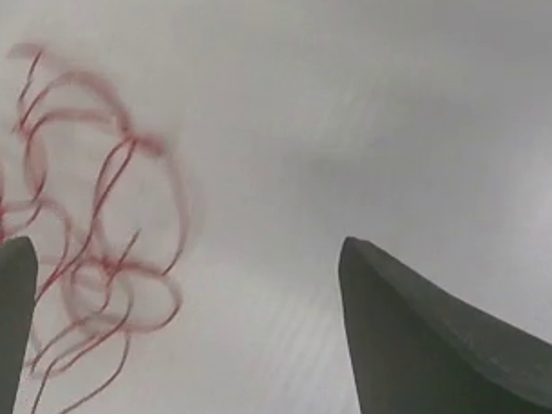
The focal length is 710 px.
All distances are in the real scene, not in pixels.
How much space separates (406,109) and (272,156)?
57mm

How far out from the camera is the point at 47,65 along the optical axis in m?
0.321

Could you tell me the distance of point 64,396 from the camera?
0.343 meters

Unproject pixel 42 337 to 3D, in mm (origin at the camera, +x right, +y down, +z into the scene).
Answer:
(-116, 65, 341)

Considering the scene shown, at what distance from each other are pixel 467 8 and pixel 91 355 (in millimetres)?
226

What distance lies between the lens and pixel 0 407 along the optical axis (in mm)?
122

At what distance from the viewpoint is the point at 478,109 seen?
276 millimetres

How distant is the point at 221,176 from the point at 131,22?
0.262ft

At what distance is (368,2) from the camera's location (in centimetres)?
28.1

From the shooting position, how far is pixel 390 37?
0.921 feet

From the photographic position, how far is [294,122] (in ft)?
0.966

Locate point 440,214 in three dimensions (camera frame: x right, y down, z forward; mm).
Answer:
(63, 3, 285)

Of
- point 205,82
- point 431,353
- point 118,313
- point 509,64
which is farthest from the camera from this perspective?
point 118,313

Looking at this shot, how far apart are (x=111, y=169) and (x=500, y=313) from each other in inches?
6.88

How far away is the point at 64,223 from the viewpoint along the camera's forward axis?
32.9cm

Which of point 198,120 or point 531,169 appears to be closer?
point 531,169

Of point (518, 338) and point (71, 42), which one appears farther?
point (71, 42)

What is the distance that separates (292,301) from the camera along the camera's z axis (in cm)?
30.5

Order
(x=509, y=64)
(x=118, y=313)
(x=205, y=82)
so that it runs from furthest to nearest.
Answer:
(x=118, y=313), (x=205, y=82), (x=509, y=64)

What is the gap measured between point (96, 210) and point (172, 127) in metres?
0.055

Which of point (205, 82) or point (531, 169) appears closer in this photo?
point (531, 169)

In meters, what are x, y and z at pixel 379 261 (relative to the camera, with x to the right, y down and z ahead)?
(0.019, 0.010, 0.137)

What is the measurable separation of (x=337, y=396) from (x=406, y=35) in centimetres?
15.1
